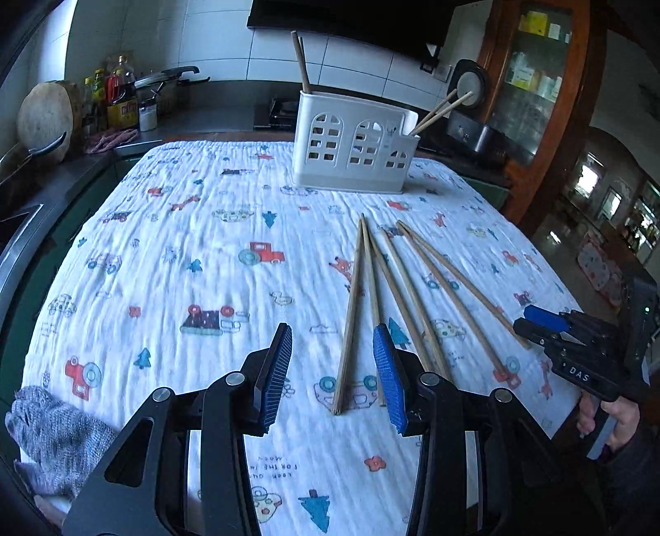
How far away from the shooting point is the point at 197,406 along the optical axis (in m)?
0.066

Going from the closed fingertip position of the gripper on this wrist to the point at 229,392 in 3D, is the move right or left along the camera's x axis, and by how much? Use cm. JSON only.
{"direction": "left", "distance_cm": 3.2}

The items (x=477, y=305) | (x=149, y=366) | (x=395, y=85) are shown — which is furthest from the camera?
(x=395, y=85)

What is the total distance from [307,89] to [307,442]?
0.373m

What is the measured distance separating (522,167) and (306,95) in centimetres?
113.8

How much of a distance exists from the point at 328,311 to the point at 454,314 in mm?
131

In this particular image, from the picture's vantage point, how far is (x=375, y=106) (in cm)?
29.6

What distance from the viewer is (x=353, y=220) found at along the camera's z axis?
0.324 metres

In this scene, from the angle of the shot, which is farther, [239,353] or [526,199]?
[526,199]

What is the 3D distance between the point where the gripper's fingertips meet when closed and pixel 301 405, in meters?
0.066

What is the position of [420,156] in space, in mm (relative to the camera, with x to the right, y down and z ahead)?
(266, -332, 686)

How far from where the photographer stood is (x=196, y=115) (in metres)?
0.719

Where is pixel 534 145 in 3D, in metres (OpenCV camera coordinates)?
(0.982, -0.589, 0.840)

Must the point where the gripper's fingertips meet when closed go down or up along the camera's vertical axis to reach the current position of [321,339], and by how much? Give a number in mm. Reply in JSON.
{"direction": "down", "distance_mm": 22}

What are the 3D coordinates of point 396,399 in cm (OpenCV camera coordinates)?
(2.1, 4.4, 7.3)

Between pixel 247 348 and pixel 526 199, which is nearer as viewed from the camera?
pixel 247 348

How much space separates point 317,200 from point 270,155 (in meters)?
0.187

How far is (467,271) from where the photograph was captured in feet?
0.971

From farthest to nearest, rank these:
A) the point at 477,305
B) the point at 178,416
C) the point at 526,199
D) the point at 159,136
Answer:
1. the point at 526,199
2. the point at 159,136
3. the point at 477,305
4. the point at 178,416

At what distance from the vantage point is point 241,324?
0.620 ft

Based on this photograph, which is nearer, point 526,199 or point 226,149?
point 226,149

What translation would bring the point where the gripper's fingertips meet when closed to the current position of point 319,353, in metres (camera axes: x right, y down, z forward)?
(-0.010, 0.031, 0.055)

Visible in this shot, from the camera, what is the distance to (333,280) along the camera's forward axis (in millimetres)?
243

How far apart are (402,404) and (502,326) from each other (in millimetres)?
241

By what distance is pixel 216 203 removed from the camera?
0.996ft

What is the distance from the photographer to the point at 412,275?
0.268 metres

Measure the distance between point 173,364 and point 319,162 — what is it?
0.316 meters
